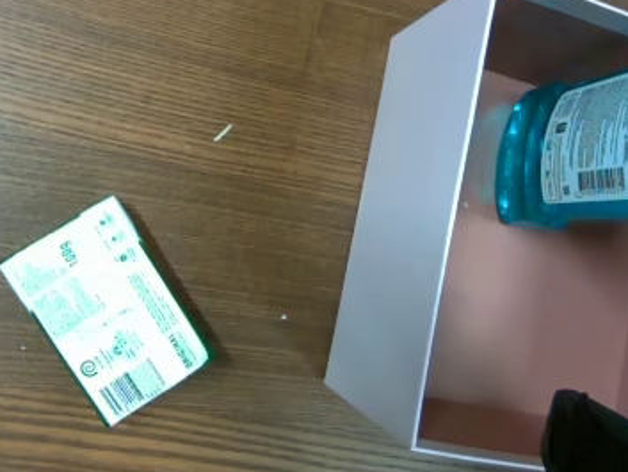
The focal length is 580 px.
Let me know whether pixel 603,211 is farther from the camera than 0.1 meters. Answer yes or no.

Yes

Tell me if pixel 545,323 is beyond 0.78 meters from the camera. Answer yes or no.

No

How far back is pixel 612,374 relative to pixel 408,116, as seen by the camera? Measure in meters.

0.091

Pixel 328,209 is how far from the camera? Measure in meters.

0.305

Distance between pixel 603,211 and pixel 57,130 please
Measure in meters.

0.252

